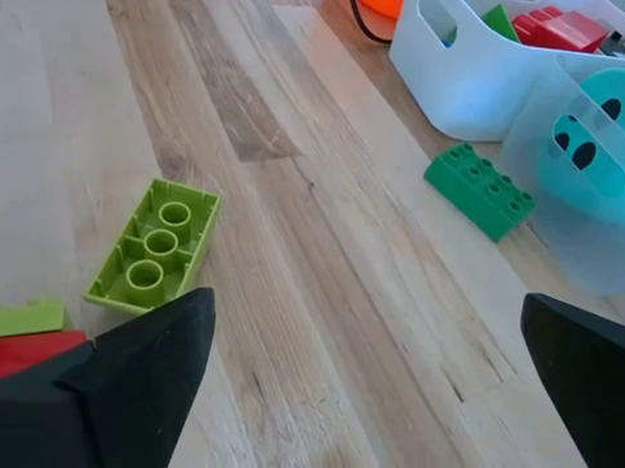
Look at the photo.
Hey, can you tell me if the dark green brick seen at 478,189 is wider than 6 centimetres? No
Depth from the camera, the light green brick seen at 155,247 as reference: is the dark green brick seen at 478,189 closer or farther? Farther
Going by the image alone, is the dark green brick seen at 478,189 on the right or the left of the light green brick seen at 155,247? Right
